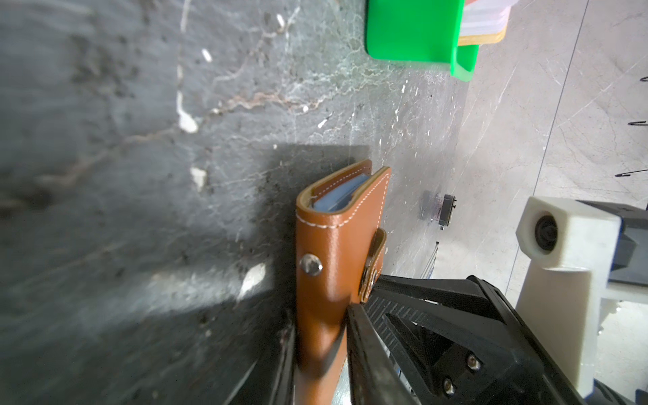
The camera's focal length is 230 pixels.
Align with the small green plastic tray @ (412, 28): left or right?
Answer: Right.
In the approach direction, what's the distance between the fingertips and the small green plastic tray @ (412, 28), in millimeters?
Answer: 47 millimeters.
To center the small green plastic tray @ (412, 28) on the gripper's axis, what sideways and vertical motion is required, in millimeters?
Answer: Right by 37 millimeters; up by 102 millimeters.
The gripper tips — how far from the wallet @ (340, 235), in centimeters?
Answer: 5 centimeters.
